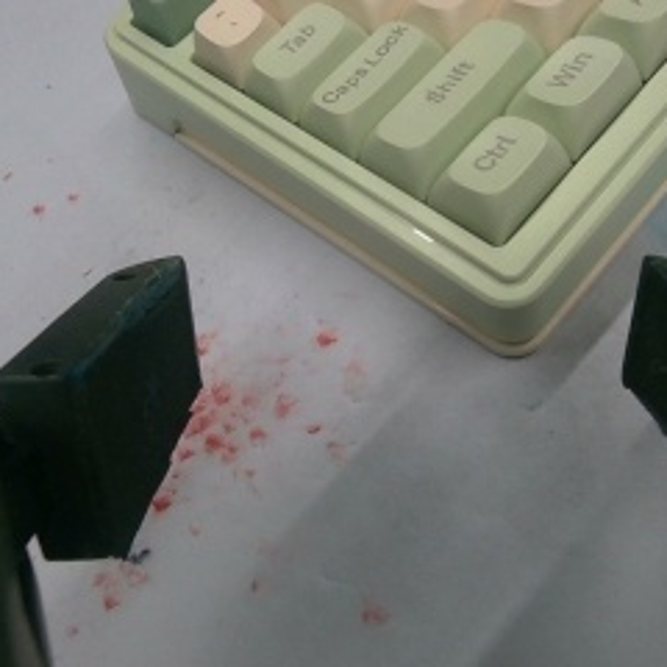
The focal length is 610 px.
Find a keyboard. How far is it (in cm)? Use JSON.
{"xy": [473, 132], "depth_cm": 11.9}
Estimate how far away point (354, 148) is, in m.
0.125
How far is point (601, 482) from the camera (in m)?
0.110
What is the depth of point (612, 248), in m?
0.123
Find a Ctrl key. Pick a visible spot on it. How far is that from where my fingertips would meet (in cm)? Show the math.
Where the fingertips would meet: pixel (407, 307), depth: about 10.8 cm
Ctrl key: pixel (501, 176), depth: about 10.8 cm
Ahead = object depth - fingertip depth = 10.8 - 10.8 = 0.0 cm
Right of the fingertips: about 1.7 cm
Down from the fingertips: about -2.4 cm
Total distance = sqrt(ahead^2 + right^2 + down^2) = sqrt(0.0^2 + 1.7^2 + (-2.4)^2) = 2.9 cm
